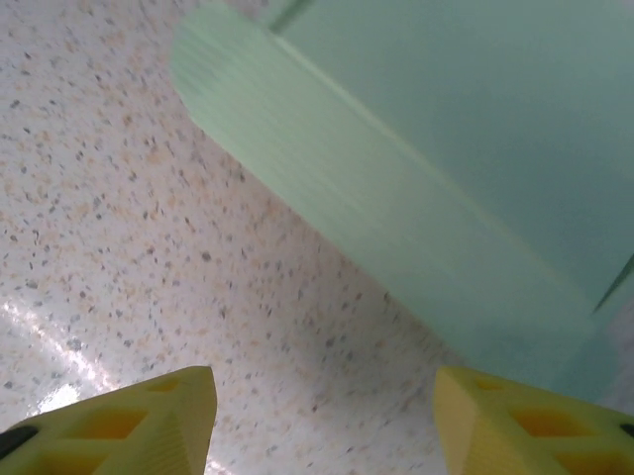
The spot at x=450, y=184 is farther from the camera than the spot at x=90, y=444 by seventy-two millimetres.
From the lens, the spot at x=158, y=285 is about one hundred fifty-nine millimetres away.
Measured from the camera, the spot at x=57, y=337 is one hundred fifty-three millimetres away.
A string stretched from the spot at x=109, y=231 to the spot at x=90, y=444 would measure one hundred eighteen millimetres.
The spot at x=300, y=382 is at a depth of one hundred fifty-nine millimetres.
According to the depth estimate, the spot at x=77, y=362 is one hundred fifty-three millimetres from the camera.
